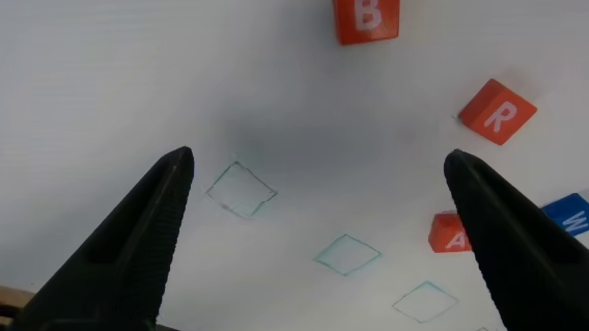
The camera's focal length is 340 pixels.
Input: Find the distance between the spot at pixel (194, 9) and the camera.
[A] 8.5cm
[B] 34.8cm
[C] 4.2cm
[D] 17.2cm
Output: D
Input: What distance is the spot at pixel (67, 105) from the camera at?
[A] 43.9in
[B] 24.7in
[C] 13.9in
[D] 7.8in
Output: D
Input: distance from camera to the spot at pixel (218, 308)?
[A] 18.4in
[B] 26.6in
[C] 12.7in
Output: C
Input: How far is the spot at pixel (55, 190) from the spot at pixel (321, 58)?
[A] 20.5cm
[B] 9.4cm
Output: A
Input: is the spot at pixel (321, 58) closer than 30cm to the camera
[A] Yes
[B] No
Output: A
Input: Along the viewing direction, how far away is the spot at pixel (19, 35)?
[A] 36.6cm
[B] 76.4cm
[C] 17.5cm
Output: C
